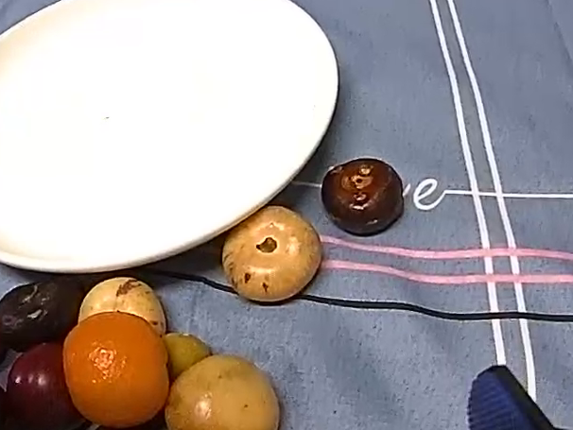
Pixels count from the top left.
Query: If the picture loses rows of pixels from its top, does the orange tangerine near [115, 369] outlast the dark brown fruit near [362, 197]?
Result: Yes
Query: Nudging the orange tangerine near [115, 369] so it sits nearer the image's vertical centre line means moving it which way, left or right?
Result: Right
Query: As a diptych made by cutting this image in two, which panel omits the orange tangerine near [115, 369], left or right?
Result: Right
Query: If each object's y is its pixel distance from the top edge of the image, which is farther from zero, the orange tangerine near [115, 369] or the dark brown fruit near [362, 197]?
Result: The orange tangerine
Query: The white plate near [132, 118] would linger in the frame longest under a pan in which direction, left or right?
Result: Left
